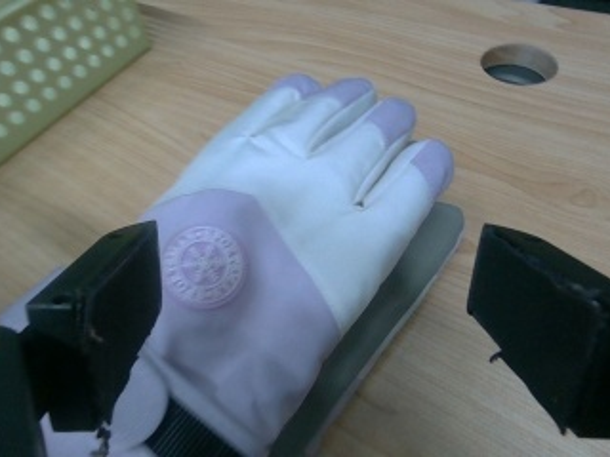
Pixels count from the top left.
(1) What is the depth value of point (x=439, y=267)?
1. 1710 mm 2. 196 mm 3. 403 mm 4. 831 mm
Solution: 2.
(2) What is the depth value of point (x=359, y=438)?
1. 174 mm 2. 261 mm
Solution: 1.
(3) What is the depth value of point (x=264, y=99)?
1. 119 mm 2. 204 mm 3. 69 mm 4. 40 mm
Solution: 2.
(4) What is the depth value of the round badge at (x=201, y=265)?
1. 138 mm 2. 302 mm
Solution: 1.
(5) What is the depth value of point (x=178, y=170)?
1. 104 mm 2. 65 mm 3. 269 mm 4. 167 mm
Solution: 3.
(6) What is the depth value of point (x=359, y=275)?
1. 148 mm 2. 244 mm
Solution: 1.
